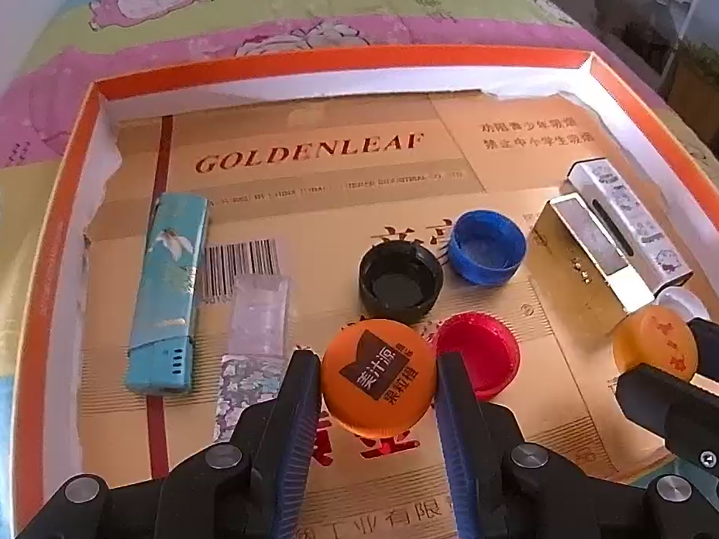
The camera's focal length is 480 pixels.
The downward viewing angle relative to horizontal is 54°.
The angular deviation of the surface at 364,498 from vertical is 90°.
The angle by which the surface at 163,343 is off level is 9°.
